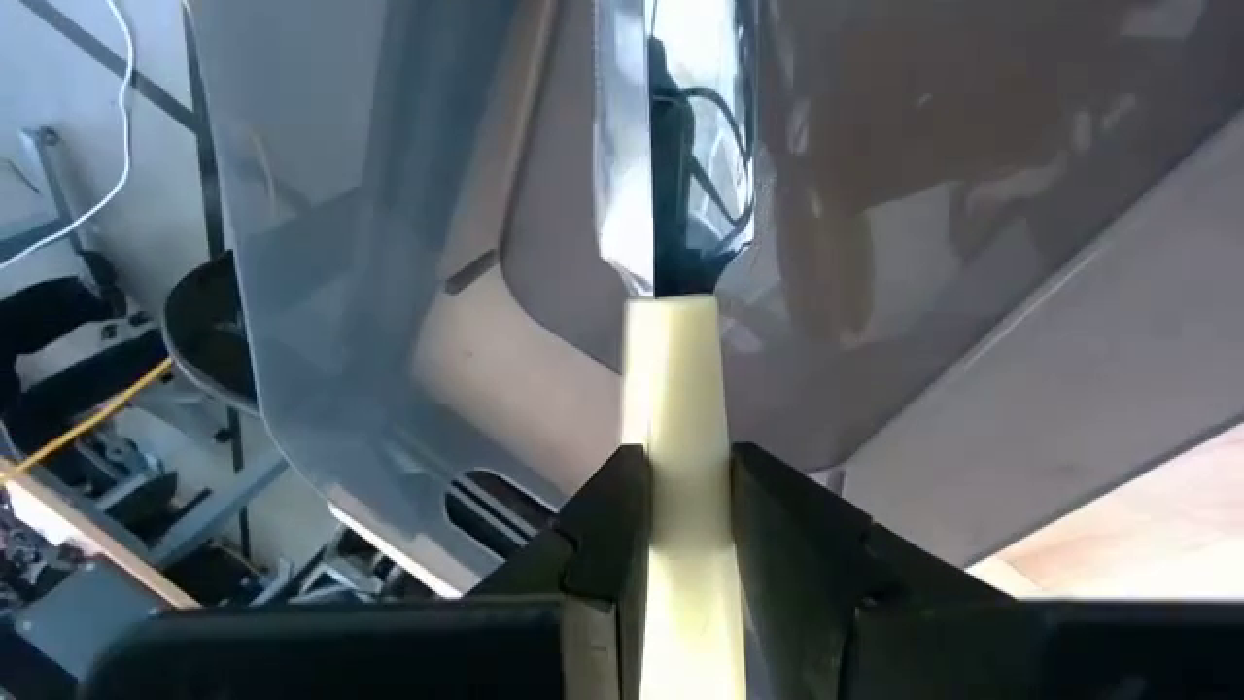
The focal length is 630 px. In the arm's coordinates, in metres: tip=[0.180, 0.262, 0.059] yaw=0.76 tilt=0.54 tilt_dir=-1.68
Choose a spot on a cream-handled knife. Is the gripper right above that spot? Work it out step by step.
Cream-handled knife: pixel (671, 391)
Going straight down, the gripper lands at: (778, 279)
Gap right in the image ≈ -0.003 m
Gap up in the image ≈ 0.018 m (measured in the arm's xy plane; from this camera angle, the point appears below the landing spot)
Image right, in the arm's axes = (cos(yaw), sin(yaw)) = (cos(0.76), sin(0.76)) = (0.725, 0.689)
Image up, in the arm's axes = (-sin(yaw), cos(yaw)) = (-0.689, 0.725)
Move = gap right × image right + gap up × image up = -0.003 × (0.725, 0.689) + 0.018 × (-0.689, 0.725) = (-0.015, 0.011) m
Goal = tip + move = (0.180, 0.262) + (-0.015, 0.011) = (0.165, 0.273) m
Length of the move = √((-0.015)² + 0.011²) = 0.019 m
Lined up (within 0.02 m)? 0.019 < 0.02, so yes
